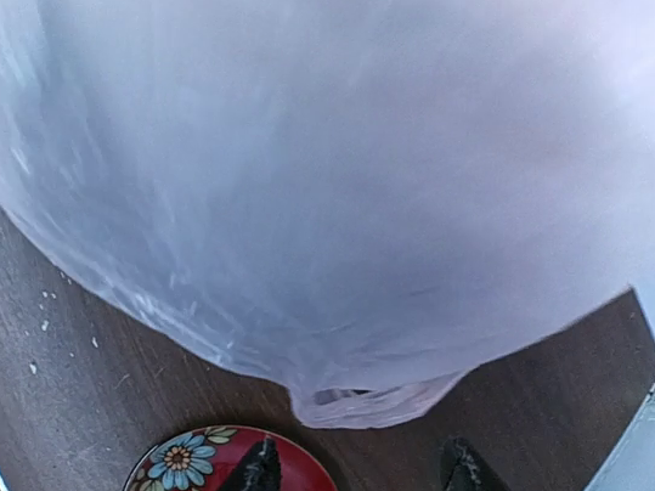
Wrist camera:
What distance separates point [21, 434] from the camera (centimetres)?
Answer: 21.4 cm
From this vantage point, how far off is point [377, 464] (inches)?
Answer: 11.5 in
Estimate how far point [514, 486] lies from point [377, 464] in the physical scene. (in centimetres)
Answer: 15.4 cm
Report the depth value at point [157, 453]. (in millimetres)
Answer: 234 mm
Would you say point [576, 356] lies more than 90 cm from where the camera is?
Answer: no
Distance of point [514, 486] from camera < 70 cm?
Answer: yes
